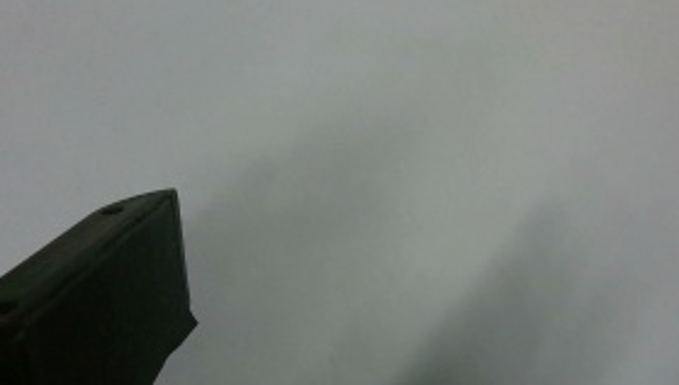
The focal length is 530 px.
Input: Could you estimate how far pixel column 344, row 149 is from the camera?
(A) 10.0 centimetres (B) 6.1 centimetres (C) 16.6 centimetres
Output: C
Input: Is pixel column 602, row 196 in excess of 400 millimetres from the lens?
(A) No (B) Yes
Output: A
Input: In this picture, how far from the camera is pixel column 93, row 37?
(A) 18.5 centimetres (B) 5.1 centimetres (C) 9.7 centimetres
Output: A
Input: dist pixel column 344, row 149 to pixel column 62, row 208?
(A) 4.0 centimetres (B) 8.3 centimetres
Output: B
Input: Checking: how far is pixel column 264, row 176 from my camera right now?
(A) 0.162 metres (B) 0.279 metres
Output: A
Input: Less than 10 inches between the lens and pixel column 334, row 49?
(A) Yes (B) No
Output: A
